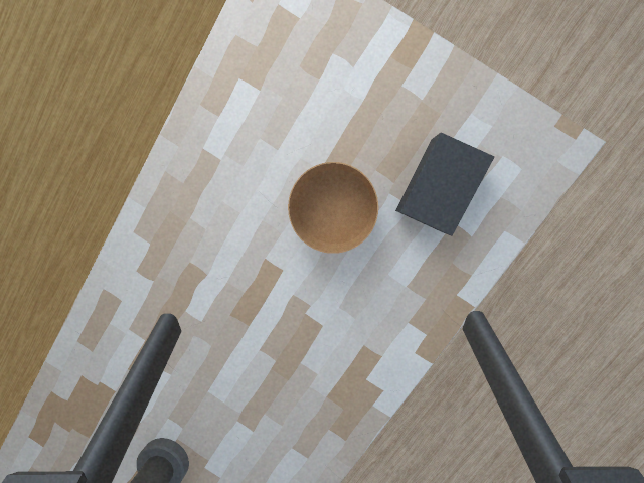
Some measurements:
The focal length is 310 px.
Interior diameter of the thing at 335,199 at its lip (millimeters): 118 mm
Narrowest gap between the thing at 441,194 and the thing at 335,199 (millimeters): 30 mm
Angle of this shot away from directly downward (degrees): 10°
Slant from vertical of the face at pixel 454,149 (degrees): 90°
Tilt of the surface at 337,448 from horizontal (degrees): 0°
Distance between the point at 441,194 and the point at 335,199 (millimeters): 148 mm
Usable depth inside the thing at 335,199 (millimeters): 56 mm
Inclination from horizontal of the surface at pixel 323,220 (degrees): 0°
